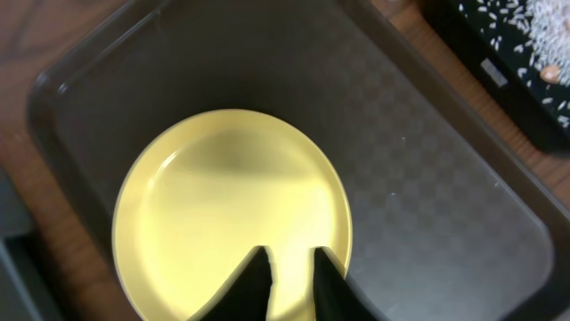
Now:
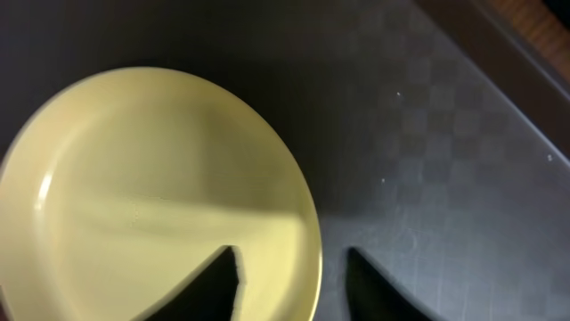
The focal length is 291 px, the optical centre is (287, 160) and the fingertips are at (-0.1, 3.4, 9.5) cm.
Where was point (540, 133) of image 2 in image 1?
[489, 168]
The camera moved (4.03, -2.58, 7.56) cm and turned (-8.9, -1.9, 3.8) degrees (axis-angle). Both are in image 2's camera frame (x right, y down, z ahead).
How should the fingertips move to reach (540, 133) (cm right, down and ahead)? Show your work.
Match in image 1: (489, 168)
Lens distortion: small
With the camera's turn undone = (489, 168) rotated by (8.9, 1.9, -3.8) degrees = (505, 108)
Parallax in x = 505 - 540 = -35 px
Pixels from centre = 505 - 287 = 218 px
Depth = (focal length * move right - pixels from centre * move ahead) / parallax = (291 * 4.03 - 218 * 7.56) / (-35) = (1172.73 - 1648.08) / (-35) = -475.35 / (-35) = 13.6 cm
Right of the camera ~ 12.0 cm
Down from the camera ~ -1.3 cm
From the fingertips = (right, down, depth) - fingertips = (12.0, -1.3, 13.6) - (-0.1, 3.4, 9.5) = (12.1, -4.7, 4.1) cm
Would the fingertips close on that exact spot? no
